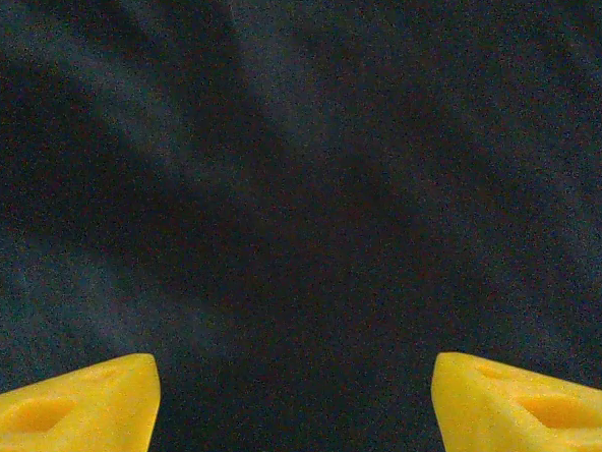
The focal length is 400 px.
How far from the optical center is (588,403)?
68mm

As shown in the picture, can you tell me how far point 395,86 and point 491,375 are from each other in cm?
13.6

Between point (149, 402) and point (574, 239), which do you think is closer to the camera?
point (149, 402)

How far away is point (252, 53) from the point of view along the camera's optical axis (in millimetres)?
148

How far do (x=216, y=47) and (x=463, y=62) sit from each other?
0.126 meters

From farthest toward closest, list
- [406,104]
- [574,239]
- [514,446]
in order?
[574,239], [406,104], [514,446]

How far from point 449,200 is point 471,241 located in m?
0.024

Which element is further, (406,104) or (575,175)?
(575,175)

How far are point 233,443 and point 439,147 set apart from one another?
0.154 m

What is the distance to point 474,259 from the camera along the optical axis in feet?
0.653

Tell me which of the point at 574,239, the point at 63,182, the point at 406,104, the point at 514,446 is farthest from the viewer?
the point at 574,239

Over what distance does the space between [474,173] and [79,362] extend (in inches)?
7.38

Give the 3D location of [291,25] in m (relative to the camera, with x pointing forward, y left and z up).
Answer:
(0.155, 0.004, 0.078)

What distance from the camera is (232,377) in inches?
5.62

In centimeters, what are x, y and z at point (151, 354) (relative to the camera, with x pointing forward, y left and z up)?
(13.2, 5.0, -4.3)

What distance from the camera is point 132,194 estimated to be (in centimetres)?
12.9

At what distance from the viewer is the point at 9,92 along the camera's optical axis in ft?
0.377

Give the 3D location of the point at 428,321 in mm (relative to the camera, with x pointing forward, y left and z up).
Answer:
(185, -59, -44)

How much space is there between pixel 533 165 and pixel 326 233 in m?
0.138

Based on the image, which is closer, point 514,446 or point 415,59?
point 514,446

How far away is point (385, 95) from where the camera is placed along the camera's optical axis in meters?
0.177

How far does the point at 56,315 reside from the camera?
11.9 centimetres

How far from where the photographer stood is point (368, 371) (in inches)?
6.68
